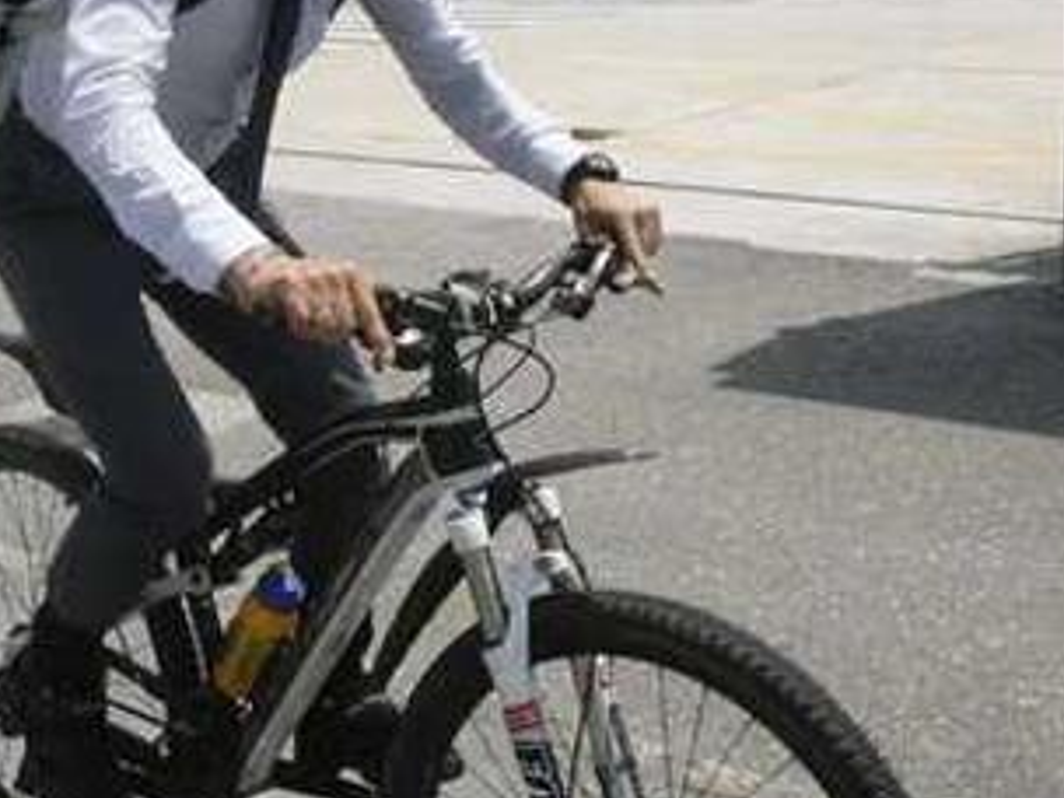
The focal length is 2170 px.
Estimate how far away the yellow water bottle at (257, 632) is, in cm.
318.4
